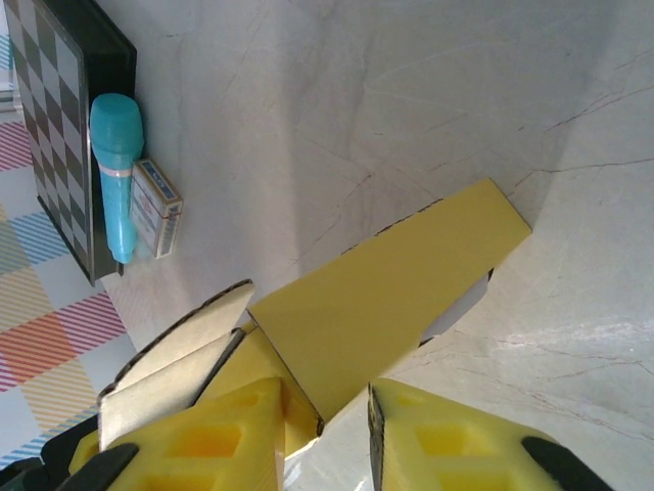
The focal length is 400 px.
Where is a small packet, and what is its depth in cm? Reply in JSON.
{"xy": [155, 208], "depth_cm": 37.8}
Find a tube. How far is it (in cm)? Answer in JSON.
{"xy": [114, 174], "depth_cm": 38.3}
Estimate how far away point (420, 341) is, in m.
0.11
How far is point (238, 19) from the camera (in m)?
0.24
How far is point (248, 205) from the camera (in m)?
0.31
